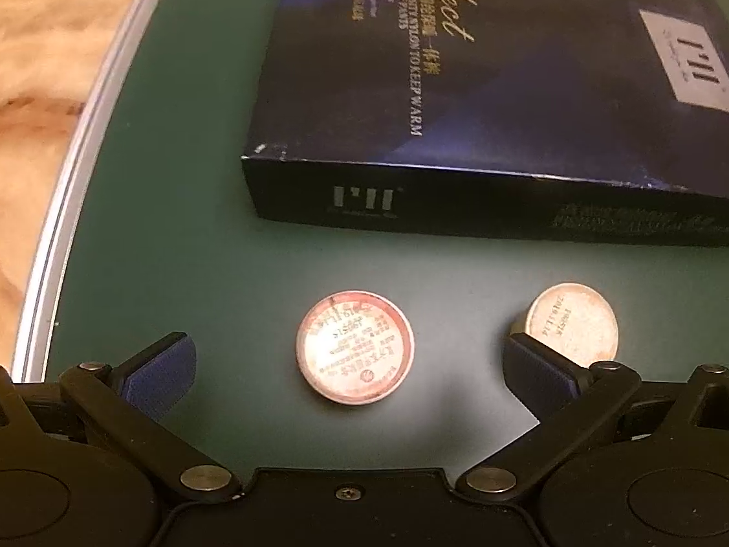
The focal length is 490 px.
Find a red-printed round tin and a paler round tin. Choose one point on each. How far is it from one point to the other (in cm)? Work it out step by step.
Red-printed round tin: pixel (354, 356), depth ≈ 15.9 cm
Paler round tin: pixel (573, 323), depth ≈ 16.2 cm
Difference in the image plane ≈ 8.1 cm
Depth difference = 16.2 - 15.9 = 0.3 cm
Distance = √(difference in the image plane² + depth difference²) = √(8.1² + 0.3²) = 8.1 cm
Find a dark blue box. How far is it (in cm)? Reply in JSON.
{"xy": [505, 83], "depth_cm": 17.7}
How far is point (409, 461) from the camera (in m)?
0.164
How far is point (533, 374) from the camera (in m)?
0.111
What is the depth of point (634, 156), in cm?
16.5
